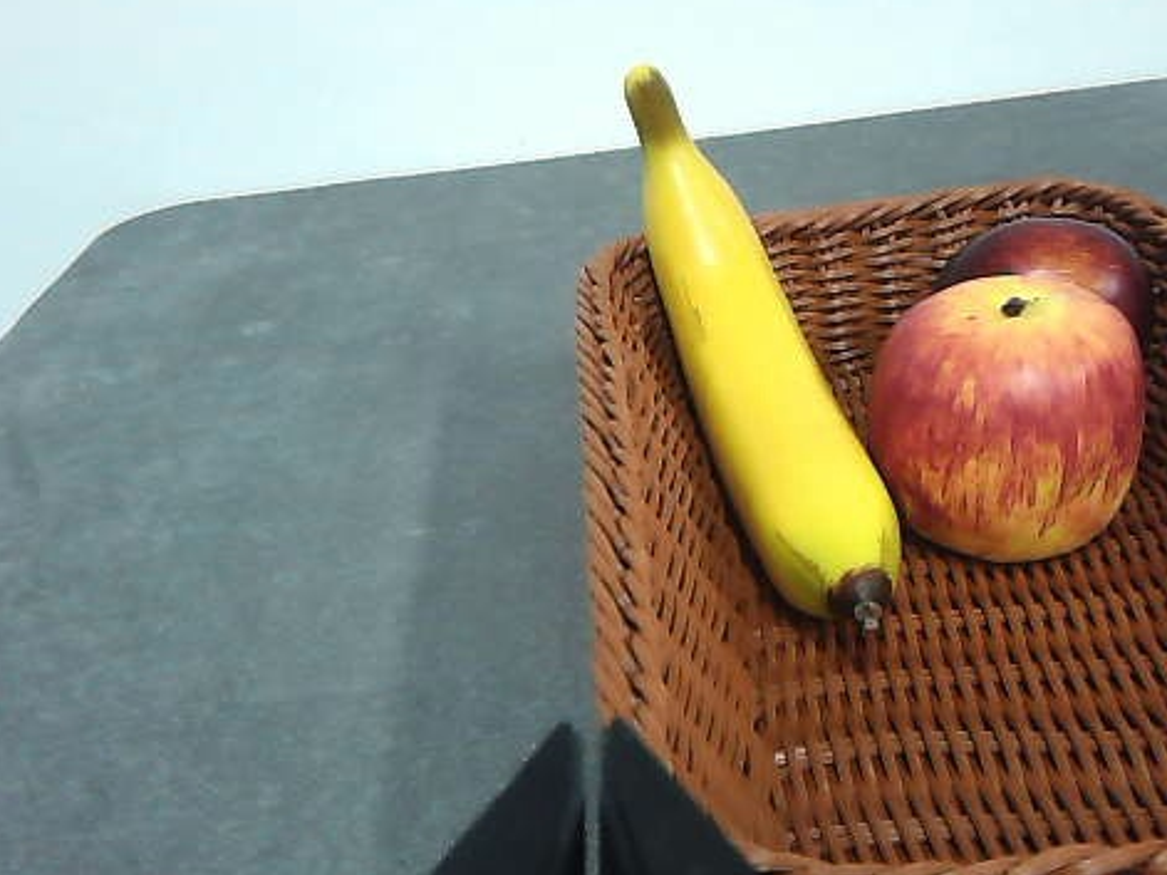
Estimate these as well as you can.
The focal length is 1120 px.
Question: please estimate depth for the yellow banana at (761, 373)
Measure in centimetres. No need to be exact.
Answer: 32 centimetres

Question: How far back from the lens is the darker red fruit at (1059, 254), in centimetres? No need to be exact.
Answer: 33 centimetres

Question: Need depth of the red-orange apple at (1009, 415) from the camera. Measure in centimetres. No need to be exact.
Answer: 28 centimetres

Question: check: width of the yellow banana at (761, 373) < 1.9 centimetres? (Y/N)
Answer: N

